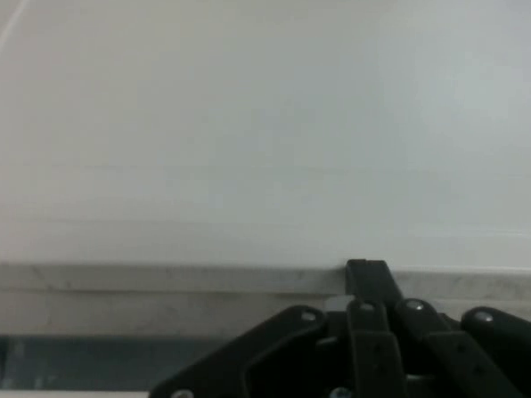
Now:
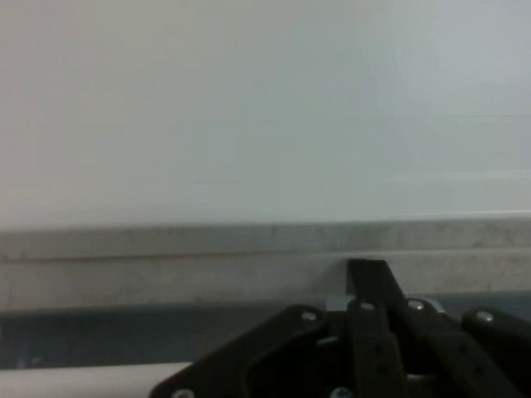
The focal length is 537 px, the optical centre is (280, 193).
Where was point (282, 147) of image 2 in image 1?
[309, 191]
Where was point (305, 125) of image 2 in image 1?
[331, 170]
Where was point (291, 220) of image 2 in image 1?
[317, 264]
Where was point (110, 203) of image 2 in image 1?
[148, 238]
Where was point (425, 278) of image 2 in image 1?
hidden
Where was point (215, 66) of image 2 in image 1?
[247, 108]
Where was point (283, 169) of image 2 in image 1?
[310, 213]
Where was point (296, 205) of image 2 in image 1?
[321, 250]
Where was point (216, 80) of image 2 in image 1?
[248, 122]
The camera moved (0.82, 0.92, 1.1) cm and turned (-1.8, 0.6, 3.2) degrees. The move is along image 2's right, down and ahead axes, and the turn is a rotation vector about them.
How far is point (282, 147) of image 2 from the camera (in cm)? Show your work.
In image 1: (309, 191)
Lens distortion: small
With the camera's turn undone = (309, 191) rotated by (1.8, -0.6, -3.2) degrees = (303, 173)
Parallax in y = 173 − 147 = 26 px
Pixels from centre = 173 − 193 = -20 px
Depth = (focal length × move down − pixels from centre × move ahead) ÷ parallax = (537 × 0.92 − (-20) × 1.1) ÷ 26 = (494.04 − (-22)) ÷ 26 = 516.04 ÷ 26 = 19.8 cm
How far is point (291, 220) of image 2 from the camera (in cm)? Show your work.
In image 1: (317, 264)
Lens distortion: small
With the camera's turn undone = (317, 264) rotated by (1.8, -0.6, -3.2) degrees = (315, 245)
Parallax in y = 245 − 220 = 25 px
Pixels from centre = 245 − 193 = 52 px
Depth = (focal length × move down − pixels from centre × move ahead) ÷ parallax = (537 × 0.92 − 52 × 1.1) ÷ 25 = (494.04 − 57.2) ÷ 25 = 436.84 ÷ 25 = 17.5 cm
